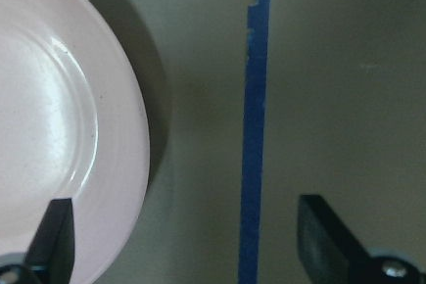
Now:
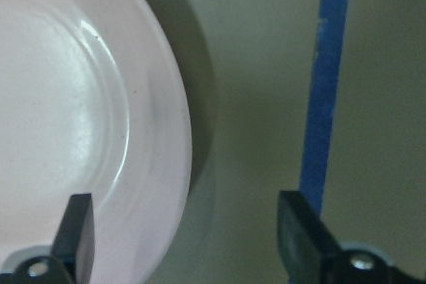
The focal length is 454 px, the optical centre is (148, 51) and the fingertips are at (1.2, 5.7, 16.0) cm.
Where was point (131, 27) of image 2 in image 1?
[95, 43]
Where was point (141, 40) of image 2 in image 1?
[104, 53]
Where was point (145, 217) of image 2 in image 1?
[114, 203]
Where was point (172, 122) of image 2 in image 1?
[133, 121]
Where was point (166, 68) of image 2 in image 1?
[126, 76]
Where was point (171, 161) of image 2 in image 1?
[133, 152]
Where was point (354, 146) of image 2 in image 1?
[283, 131]
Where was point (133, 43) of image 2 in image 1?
[97, 56]
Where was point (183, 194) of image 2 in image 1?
[144, 181]
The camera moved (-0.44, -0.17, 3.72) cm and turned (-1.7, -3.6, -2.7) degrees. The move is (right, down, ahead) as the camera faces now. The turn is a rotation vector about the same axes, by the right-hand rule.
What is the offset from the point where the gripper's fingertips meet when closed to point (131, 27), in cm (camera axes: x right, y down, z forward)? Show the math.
Match in image 1: (95, 43)
Lens distortion: small
With the camera's turn undone = (95, 43) rotated by (1.7, 3.6, 2.7) degrees = (124, 28)
Disparity in x = 124 − 131 = -7 px, too small to triangulate
Depth by eye ≈ 18.0 cm
Right of the camera = (x − centre x) × depth / focal length = (131 − 148) × 18.0 / 454 = -0.7 cm
Down from the camera = (y − centre y) × depth / focal length = (27 − 51) × 18.0 / 454 = -1.0 cm
Offset = (right, down, depth) − fingertips = (-0.7, -1.0, 18.0) − (1.2, 5.7, 16.0) = (-1.9, -6.7, 2.0) cm
If I closed now, would that point be between the fingertips? no
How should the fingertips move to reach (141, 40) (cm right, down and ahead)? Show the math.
Match in image 1: (104, 53)
Lens distortion: small
With the camera's turn undone = (104, 53) rotated by (1.7, 3.6, 2.7) degrees = (133, 38)
Disparity in x = 133 − 141 = -8 px, too small to triangulate
Depth by eye ≈ 18.0 cm
Right of the camera = (x − centre x) × depth / focal length = (141 − 148) × 18.0 / 454 = -0.3 cm
Down from the camera = (y − centre y) × depth / focal length = (40 − 51) × 18.0 / 454 = -0.4 cm
Offset = (right, down, depth) − fingertips = (-0.3, -0.4, 18.0) − (1.2, 5.7, 16.0) = (-1.5, -6.1, 2.0) cm
If I closed now, would that point be between the fingertips? no
